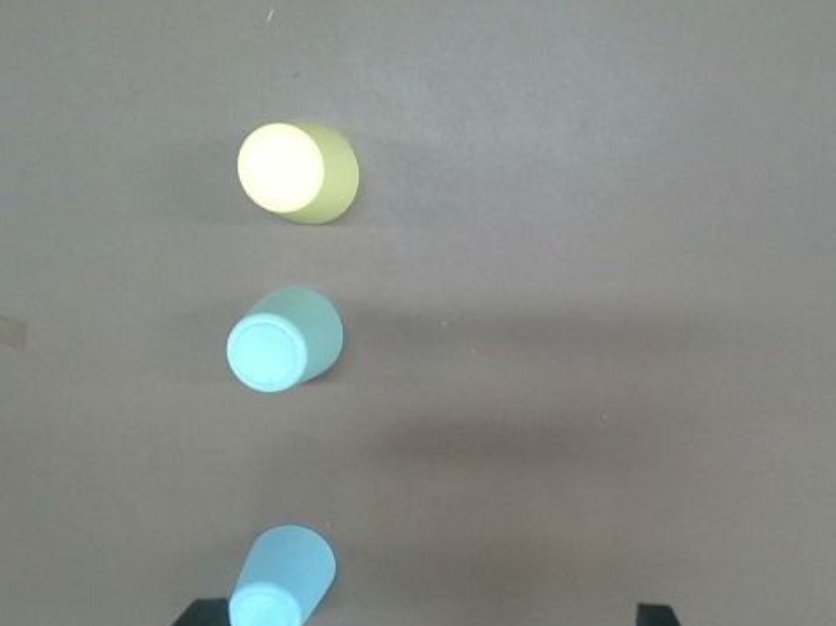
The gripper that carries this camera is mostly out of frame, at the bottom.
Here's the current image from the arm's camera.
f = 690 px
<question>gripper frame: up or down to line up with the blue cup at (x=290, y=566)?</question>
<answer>down</answer>
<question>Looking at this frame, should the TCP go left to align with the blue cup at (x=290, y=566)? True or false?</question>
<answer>True</answer>
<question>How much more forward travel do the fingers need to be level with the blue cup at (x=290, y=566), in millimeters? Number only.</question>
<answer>373</answer>
